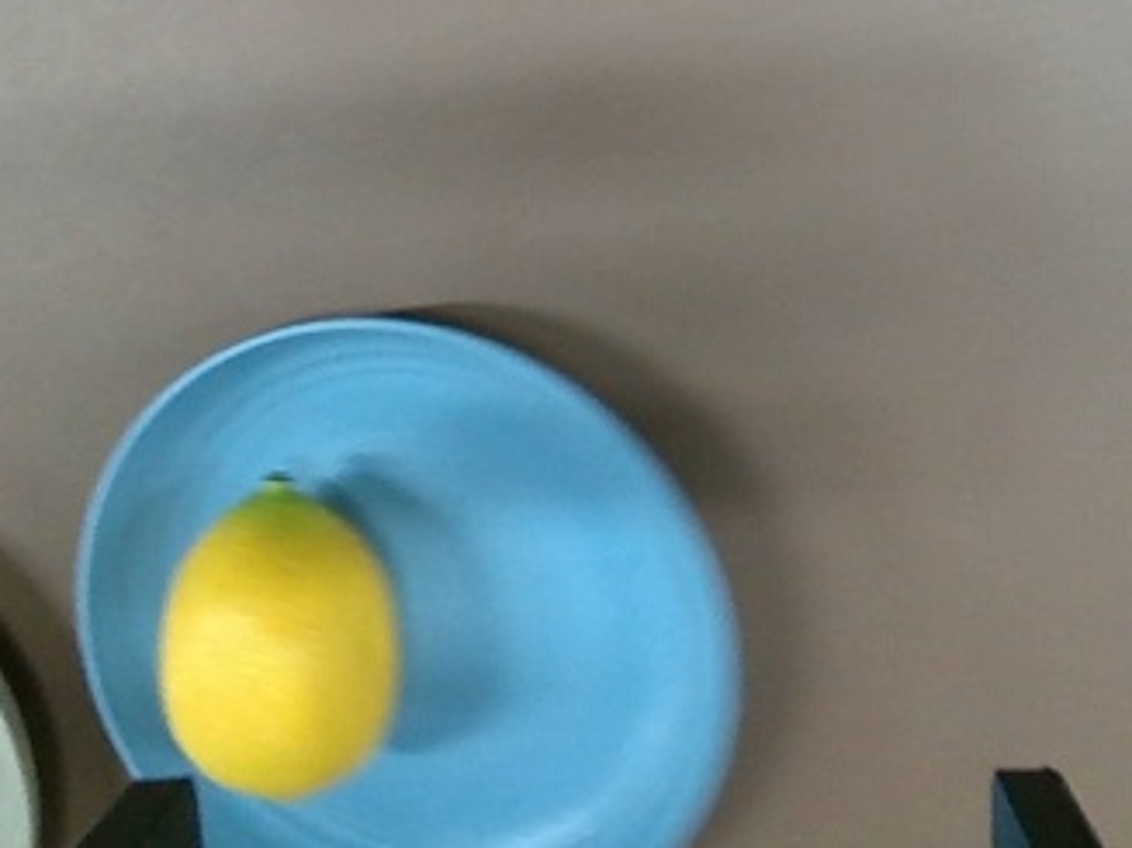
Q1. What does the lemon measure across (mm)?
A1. 69 mm

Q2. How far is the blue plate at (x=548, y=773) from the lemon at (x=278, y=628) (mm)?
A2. 103 mm

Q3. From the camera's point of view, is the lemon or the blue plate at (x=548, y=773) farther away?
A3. the blue plate

